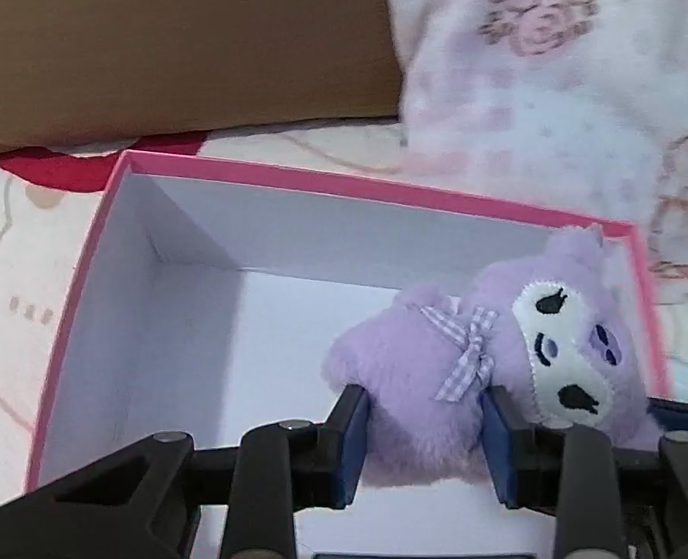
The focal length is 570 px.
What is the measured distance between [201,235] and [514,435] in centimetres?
26.9

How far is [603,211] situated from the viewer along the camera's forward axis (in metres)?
0.34

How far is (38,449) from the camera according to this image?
20.4cm

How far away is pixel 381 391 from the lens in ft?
0.48

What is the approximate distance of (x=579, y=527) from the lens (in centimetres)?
6.5

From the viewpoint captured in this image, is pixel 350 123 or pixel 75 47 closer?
pixel 75 47

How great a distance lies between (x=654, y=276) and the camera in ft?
1.25

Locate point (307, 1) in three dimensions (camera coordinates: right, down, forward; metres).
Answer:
(-0.026, -0.172, 0.327)

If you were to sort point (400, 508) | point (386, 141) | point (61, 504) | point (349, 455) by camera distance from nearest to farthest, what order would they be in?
point (61, 504) < point (349, 455) < point (400, 508) < point (386, 141)

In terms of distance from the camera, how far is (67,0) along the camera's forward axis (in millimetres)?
306

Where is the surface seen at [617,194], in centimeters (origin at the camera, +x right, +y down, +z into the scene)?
(17.4, -5.5, 33.4)

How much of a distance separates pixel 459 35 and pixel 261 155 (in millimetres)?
173

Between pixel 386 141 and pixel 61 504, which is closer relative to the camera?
pixel 61 504

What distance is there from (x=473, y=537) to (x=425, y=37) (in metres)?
0.30

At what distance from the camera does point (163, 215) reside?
32.1 cm

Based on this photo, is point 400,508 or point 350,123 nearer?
point 400,508

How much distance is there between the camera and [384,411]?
146mm

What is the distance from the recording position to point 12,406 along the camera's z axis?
31.2 centimetres

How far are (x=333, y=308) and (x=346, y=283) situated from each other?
0.065 feet

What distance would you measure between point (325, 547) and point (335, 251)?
0.17m

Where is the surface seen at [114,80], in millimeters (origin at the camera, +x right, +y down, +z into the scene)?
(-159, -132, 351)

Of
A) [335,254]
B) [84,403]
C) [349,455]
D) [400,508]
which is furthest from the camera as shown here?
[335,254]

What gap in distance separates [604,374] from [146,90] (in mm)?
337
